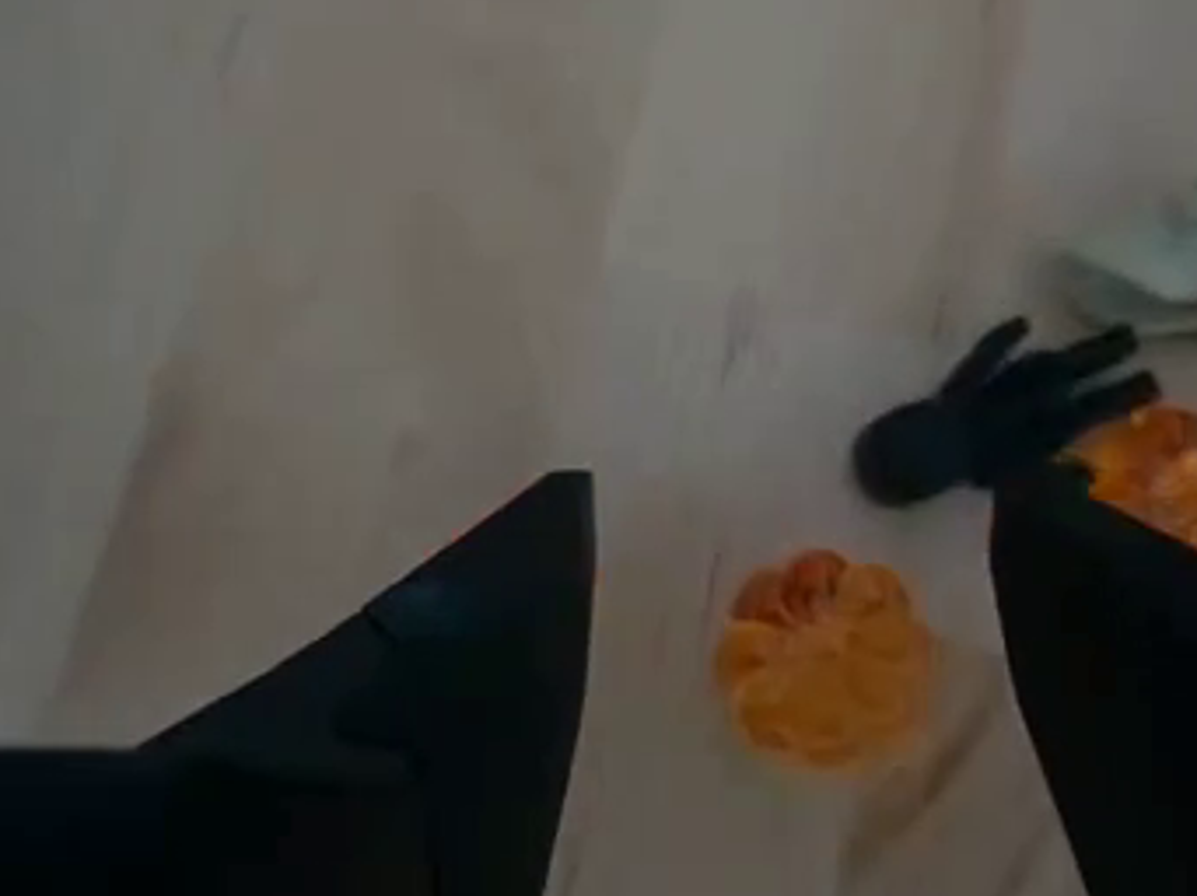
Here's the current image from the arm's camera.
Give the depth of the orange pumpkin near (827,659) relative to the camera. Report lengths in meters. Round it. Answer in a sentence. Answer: The orange pumpkin near (827,659) is at a depth of 0.12 m.
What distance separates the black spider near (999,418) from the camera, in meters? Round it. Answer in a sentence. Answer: In camera coordinates, the black spider near (999,418) has a depth of 0.13 m.
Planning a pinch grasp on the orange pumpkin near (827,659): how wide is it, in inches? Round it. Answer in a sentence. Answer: The width of the orange pumpkin near (827,659) is 1 in.
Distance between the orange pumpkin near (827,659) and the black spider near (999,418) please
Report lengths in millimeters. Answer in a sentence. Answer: The real-world distance between the orange pumpkin near (827,659) and the black spider near (999,418) is approximately 33 mm.
